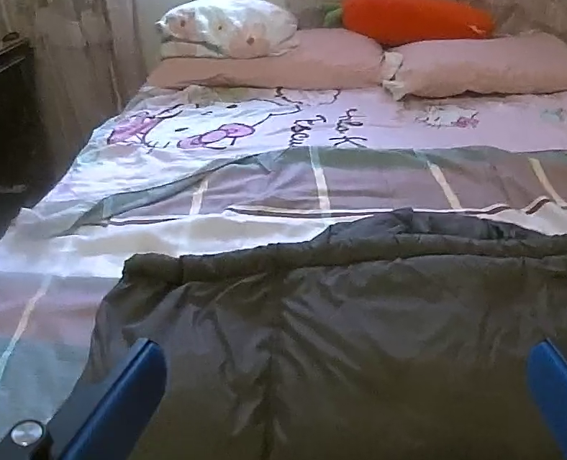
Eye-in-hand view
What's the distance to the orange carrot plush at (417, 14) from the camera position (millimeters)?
I'd say 1219 mm.

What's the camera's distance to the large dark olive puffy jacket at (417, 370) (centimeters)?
Depth: 26.4 cm.

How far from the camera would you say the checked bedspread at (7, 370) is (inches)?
About 17.8 in.

